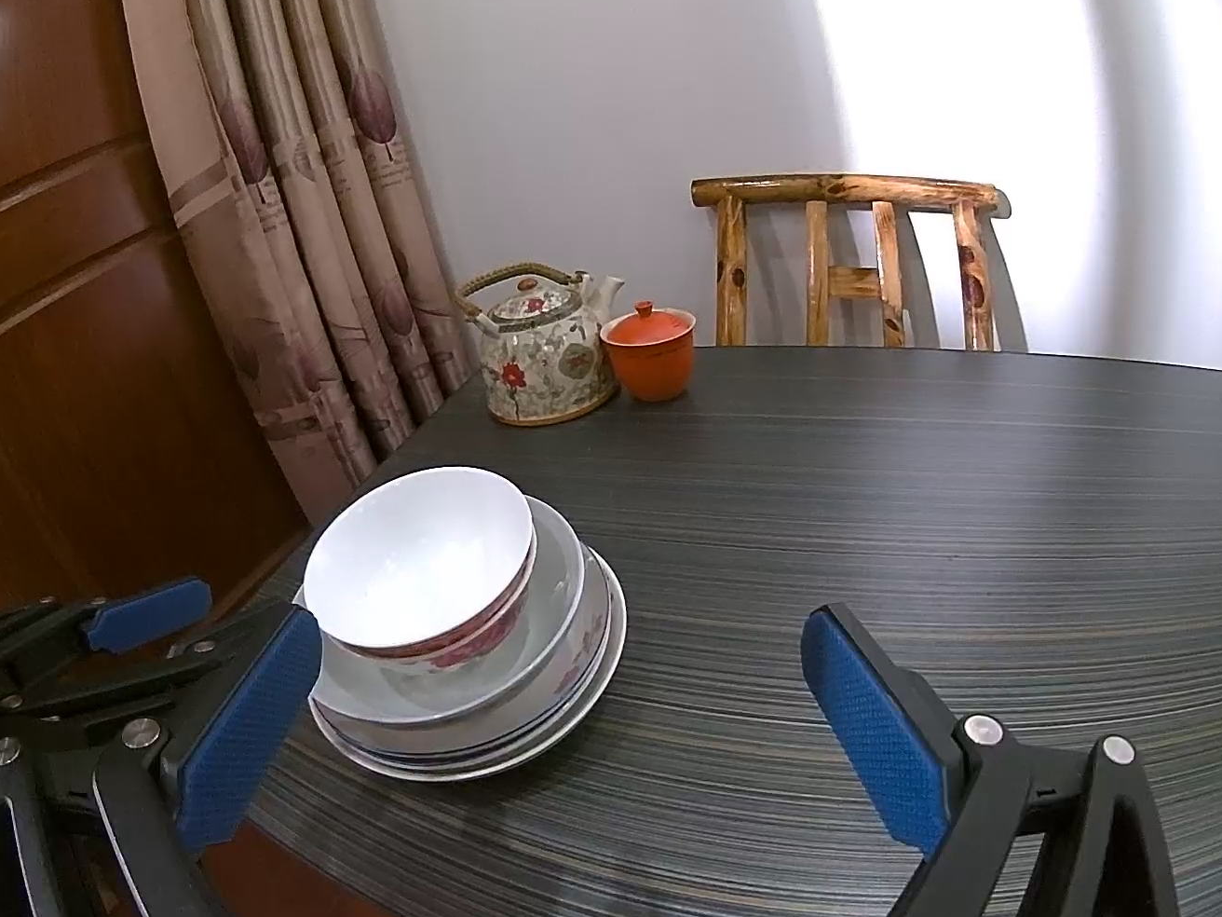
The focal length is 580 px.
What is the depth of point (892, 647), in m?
0.26
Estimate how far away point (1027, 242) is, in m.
0.53
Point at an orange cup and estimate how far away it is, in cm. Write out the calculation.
Pixel: (648, 345)
Endpoints: (644, 400), (649, 302)
Span in pixels = sqrt((649 - 644)**2 + (400 - 302)**2) = 98 px
True span ~ 9.1 cm
Depth = focal length * true span / span in pixels = 580 * 9.1 / 98 = 53.9 cm
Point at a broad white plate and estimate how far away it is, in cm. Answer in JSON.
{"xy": [602, 673], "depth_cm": 25.1}
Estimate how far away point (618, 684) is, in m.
0.28
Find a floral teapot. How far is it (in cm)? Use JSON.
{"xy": [545, 362], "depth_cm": 51.7}
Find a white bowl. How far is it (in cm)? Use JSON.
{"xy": [421, 559], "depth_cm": 28.5}
